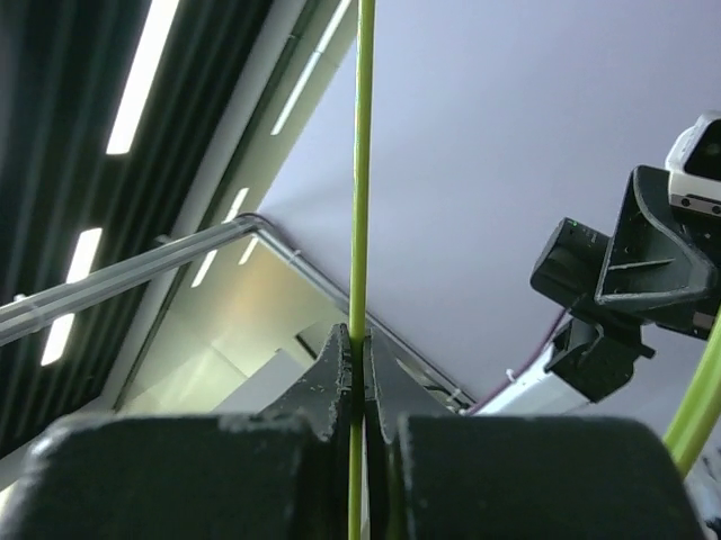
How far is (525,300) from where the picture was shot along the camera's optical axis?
783mm

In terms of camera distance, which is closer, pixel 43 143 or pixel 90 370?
pixel 43 143

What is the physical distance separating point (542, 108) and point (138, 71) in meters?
1.802

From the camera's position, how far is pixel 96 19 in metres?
1.553

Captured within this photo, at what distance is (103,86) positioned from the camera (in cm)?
177.0

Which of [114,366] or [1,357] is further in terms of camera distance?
[114,366]

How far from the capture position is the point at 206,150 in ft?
8.661

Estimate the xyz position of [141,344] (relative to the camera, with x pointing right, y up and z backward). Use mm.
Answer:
(-1752, -550, -3433)

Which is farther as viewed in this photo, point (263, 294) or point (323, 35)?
point (263, 294)

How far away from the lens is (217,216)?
287.3cm

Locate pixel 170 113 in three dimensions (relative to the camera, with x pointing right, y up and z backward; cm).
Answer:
(-97.2, 81.0, -218.9)

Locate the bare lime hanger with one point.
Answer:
(361, 169)

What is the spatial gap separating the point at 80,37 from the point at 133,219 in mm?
1142

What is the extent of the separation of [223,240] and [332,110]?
31.4 centimetres

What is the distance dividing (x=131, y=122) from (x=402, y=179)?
174.6cm

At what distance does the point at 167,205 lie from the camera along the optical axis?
269.6 cm

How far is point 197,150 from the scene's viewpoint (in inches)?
101.20

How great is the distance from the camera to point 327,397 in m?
0.084
